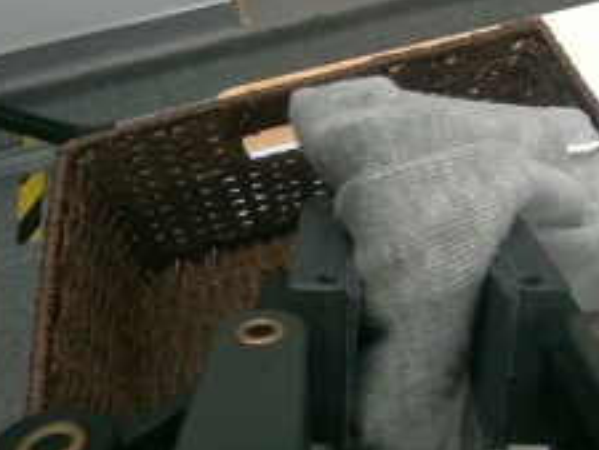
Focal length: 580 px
- how far point (230,153) from point (91,57)
1. 132.1 centimetres
2. 71.6 centimetres
- 1
- How much distance separates the camera from point (576,1)?
1. 140.8 centimetres
2. 563.1 centimetres
3. 281.6 centimetres
- 1
- Nearer to camera: point (230,153), or point (595,342)?
1. point (595,342)
2. point (230,153)
- 1
- Distance of point (576,1) relative to point (320,278)?
1. 161.7 centimetres
2. 85.6 centimetres
3. 45.3 centimetres
4. 305.5 centimetres
- 1
- What is the depth value of point (571,376)?
1. 6.5 centimetres
2. 13.5 centimetres
3. 3.2 centimetres
4. 27.8 centimetres
- 1
- I want to know how far point (91,57) is from the camera.
1. 149.5 centimetres
2. 69.6 centimetres
- 1
- How far away does point (320,278) sit from the point where this was shot?
1. 13.2 centimetres
2. 8.2 centimetres
- 2
- Next, the distance between point (571,376) and point (595,342).
- 0.5 centimetres.
